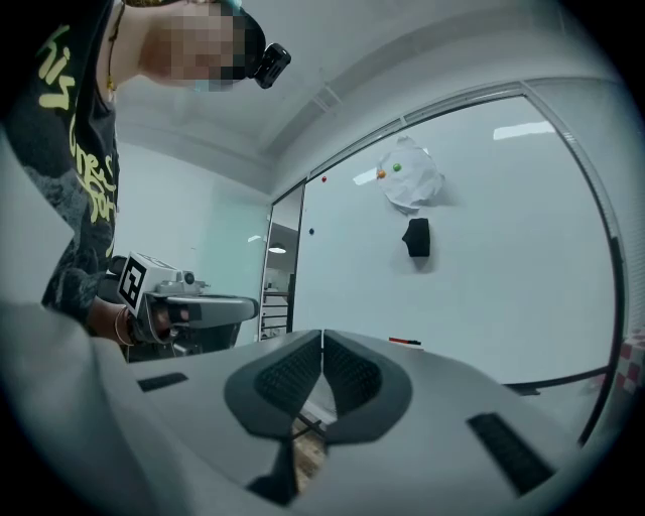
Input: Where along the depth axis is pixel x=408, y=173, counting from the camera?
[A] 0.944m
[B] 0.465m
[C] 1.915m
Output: B
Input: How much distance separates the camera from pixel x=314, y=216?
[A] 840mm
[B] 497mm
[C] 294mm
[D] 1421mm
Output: A
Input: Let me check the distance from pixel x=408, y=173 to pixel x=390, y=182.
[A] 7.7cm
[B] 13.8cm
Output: A
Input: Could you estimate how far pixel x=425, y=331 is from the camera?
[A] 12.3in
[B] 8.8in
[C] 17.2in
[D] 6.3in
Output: A
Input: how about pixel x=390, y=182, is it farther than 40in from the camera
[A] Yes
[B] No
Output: B
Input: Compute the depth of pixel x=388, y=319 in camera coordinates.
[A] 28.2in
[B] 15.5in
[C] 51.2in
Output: B
